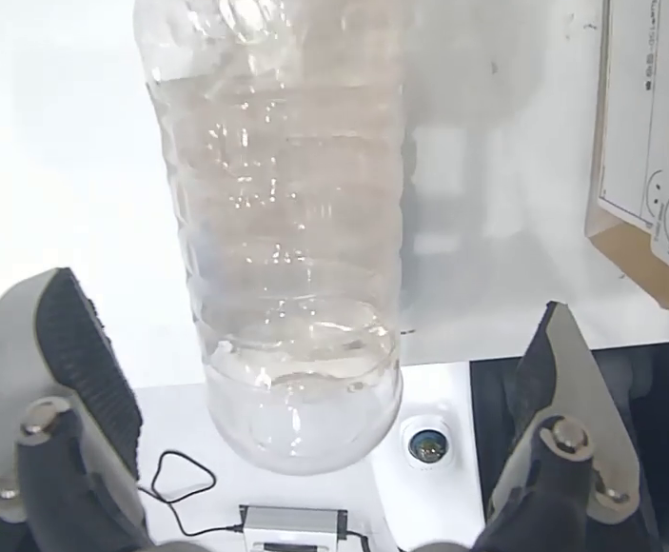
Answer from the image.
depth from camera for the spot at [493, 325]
Its depth is about 0.189 metres.
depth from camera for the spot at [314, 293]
Its depth is about 0.120 metres.
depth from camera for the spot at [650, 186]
Its depth is about 0.123 metres.
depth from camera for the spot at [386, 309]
Its depth is about 0.135 metres.
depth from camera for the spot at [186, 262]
Its depth is about 0.126 metres.
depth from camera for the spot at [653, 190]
Its depth is about 0.122 metres.
